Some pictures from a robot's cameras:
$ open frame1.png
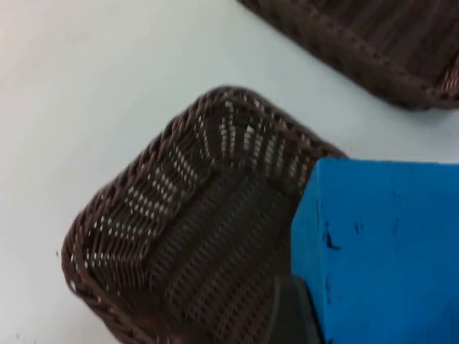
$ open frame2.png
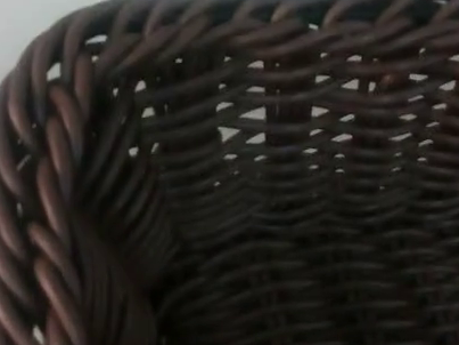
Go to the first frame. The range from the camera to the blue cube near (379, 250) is 90 mm.
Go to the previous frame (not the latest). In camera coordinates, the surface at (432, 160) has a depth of 385 mm.
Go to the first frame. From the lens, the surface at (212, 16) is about 452 mm away.
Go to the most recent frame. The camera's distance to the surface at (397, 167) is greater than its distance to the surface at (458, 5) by 28 mm.
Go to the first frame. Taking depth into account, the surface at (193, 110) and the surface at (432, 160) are 214 mm apart.
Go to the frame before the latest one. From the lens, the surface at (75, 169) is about 388 mm away.
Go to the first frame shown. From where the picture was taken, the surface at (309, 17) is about 362 mm away.
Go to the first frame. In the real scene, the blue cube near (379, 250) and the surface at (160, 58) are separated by 383 mm, point to point.
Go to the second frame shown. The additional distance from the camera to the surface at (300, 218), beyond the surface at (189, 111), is 36 mm.
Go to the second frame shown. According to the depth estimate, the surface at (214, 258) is 178 mm from the camera.
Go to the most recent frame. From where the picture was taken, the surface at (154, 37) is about 136 mm away.
